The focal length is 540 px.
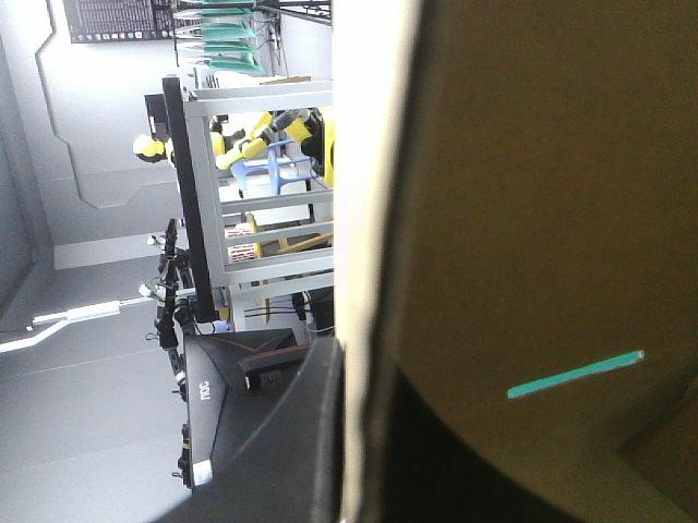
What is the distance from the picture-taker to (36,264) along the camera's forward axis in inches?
200.45

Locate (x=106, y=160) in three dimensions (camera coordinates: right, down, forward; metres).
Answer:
(-2.132, -0.664, 4.862)

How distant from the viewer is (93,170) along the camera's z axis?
4.858 m

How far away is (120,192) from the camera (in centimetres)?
497.1

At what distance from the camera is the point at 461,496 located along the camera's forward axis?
0.207 feet

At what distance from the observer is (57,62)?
458.4cm

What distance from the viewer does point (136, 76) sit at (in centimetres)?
476.8

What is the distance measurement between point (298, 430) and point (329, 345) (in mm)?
32

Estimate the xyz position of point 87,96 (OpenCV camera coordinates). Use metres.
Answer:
(-2.210, -1.193, 4.687)

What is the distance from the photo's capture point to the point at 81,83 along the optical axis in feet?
15.279

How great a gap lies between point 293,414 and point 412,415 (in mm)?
18

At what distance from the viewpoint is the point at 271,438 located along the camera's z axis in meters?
0.078
